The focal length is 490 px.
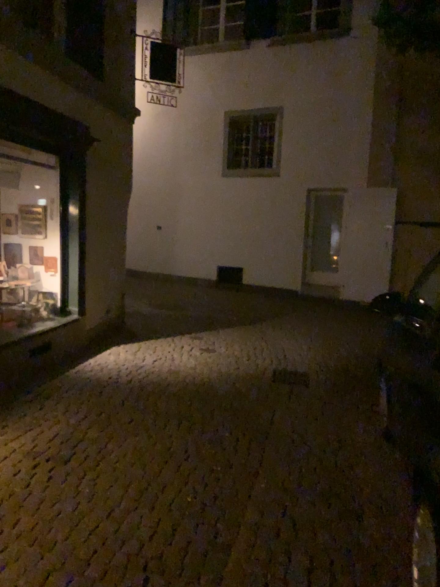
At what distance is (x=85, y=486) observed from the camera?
9.00 feet

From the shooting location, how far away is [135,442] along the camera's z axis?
332cm

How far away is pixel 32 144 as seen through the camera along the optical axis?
4.30 meters

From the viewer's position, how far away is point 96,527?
7.87 feet

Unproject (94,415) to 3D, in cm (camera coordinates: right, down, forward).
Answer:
(-95, 97, 371)

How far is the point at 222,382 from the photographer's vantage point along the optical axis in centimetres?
474

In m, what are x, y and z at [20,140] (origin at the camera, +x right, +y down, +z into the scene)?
(-1.68, -1.24, 4.14)

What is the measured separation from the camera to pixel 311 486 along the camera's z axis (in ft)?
9.52

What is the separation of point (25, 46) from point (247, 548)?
4178mm

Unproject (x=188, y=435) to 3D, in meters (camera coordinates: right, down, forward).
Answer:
(-0.22, 1.06, 3.51)

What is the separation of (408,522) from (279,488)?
714mm

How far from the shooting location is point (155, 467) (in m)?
3.01

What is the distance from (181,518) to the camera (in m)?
2.52

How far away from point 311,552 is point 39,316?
3571mm

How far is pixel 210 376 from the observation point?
492 centimetres

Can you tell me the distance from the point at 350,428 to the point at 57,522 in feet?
7.39

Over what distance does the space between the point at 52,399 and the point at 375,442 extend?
2510 millimetres
